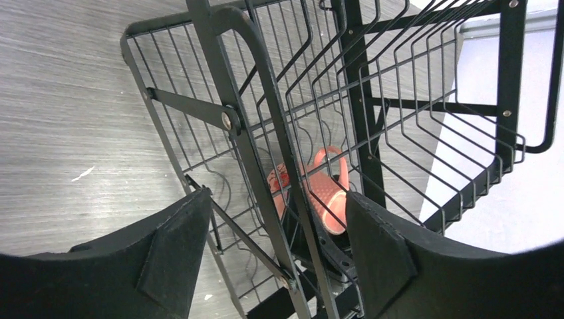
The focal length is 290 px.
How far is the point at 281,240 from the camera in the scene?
0.466 feet

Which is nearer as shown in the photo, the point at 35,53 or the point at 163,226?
the point at 163,226

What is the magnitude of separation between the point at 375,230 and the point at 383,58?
47.4 centimetres

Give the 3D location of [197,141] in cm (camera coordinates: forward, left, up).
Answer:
(33.8, 9.9, 2.4)

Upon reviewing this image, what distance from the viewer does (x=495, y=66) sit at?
1.957 feet

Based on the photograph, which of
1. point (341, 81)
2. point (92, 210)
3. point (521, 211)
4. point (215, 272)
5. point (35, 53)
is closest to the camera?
point (35, 53)

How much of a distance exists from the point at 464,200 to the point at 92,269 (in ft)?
0.919

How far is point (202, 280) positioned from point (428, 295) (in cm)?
39.5

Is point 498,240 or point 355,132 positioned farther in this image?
point 498,240

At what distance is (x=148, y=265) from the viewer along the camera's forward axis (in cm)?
8.0

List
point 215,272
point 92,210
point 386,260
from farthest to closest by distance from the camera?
point 215,272, point 92,210, point 386,260

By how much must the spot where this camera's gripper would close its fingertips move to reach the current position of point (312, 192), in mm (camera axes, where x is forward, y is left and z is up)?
(167, -36, -16)

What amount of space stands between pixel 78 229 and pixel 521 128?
74.7cm

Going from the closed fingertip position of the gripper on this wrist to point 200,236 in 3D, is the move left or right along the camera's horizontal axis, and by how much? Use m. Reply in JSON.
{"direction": "left", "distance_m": 0.035}

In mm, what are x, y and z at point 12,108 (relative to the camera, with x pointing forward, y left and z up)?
(261, 247, 49)

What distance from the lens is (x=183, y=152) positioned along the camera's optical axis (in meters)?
0.332

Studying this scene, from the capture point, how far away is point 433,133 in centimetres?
64.3

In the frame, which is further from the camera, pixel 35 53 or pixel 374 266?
pixel 35 53

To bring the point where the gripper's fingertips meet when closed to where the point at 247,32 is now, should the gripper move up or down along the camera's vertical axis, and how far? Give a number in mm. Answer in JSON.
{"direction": "up", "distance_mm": 63}

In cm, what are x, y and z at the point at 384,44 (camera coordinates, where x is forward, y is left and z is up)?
(49.7, -17.9, 20.3)

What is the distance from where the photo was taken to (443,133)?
664mm

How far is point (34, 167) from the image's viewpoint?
0.278 m

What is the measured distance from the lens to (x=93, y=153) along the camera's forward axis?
302 millimetres

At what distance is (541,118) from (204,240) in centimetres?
66.9

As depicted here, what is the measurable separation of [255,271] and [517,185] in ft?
1.746

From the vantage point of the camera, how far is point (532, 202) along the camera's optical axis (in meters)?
0.539

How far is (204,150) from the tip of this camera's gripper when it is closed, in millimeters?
222
